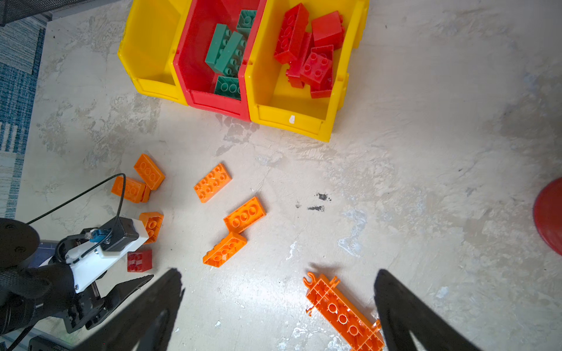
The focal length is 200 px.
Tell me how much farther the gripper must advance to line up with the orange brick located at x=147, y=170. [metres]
0.273
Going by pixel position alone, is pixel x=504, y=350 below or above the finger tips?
below
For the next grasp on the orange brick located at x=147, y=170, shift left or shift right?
left
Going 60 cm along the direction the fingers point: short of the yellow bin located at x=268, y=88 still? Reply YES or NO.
NO
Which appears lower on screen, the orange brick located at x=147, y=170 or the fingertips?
the fingertips
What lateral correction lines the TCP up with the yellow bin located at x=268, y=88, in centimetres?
left 1.1
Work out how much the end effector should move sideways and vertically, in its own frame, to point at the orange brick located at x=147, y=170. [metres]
left 0.239; down 0.073
